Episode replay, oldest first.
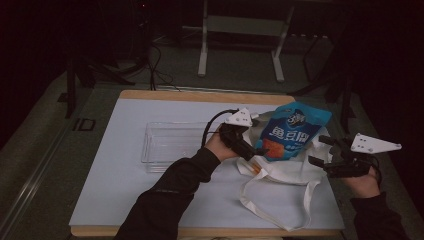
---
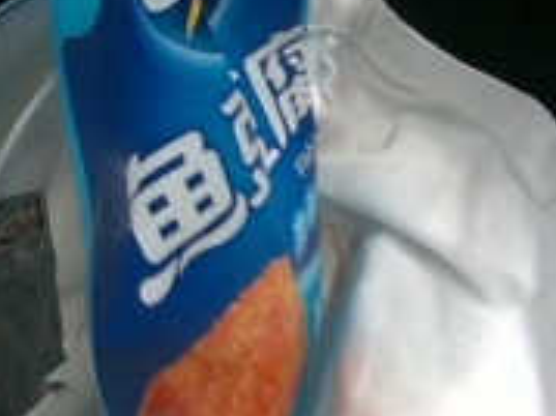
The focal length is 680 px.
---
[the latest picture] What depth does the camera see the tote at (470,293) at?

29.4 centimeters

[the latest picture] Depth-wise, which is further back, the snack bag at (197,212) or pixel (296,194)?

Pixel (296,194)

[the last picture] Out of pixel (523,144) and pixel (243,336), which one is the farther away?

Pixel (523,144)

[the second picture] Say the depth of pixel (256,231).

21.1 centimeters

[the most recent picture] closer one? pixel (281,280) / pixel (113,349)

Pixel (113,349)

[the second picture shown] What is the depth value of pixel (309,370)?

26.8 centimeters

